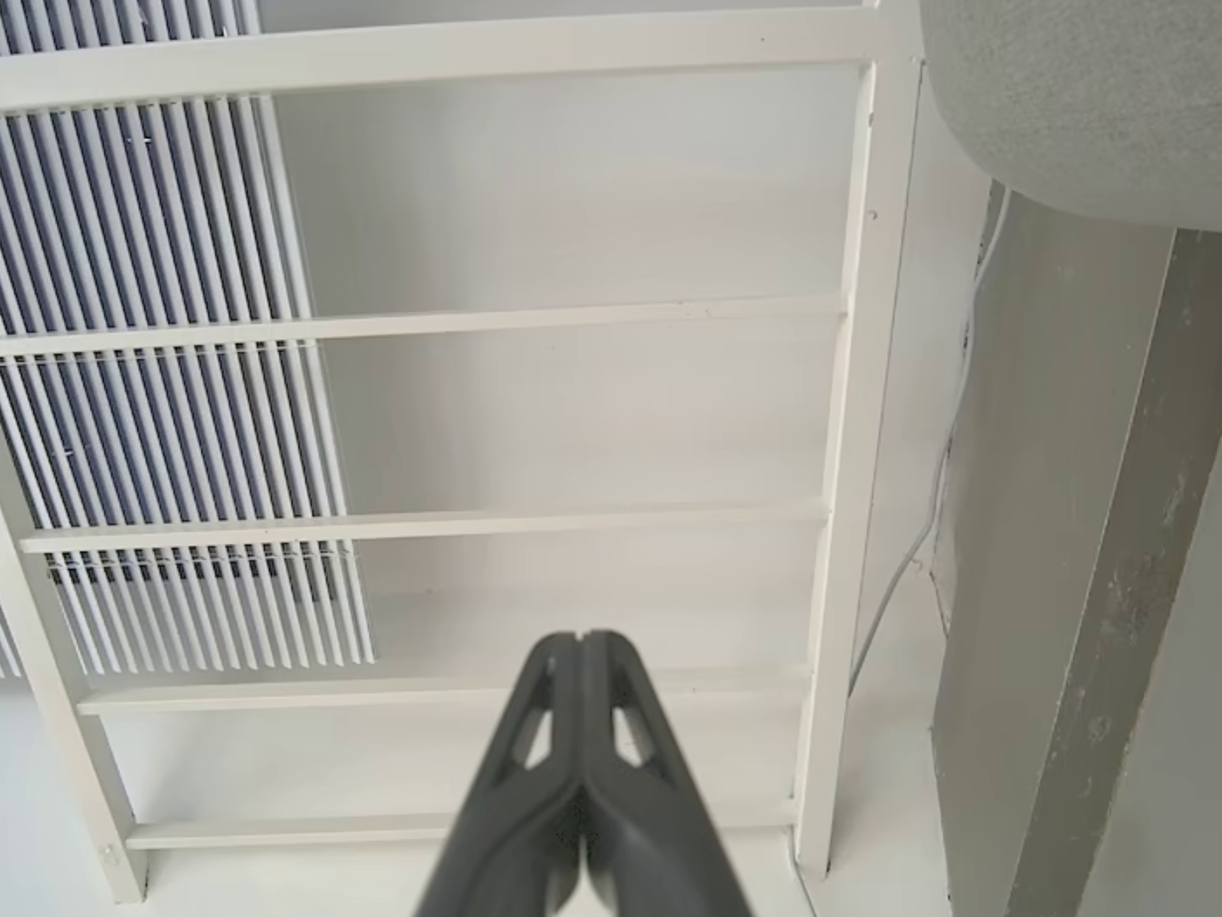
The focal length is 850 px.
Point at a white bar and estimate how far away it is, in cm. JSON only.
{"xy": [730, 512], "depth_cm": 81.3}
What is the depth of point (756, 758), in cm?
103.6
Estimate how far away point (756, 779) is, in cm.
102.2
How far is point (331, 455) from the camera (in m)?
0.839
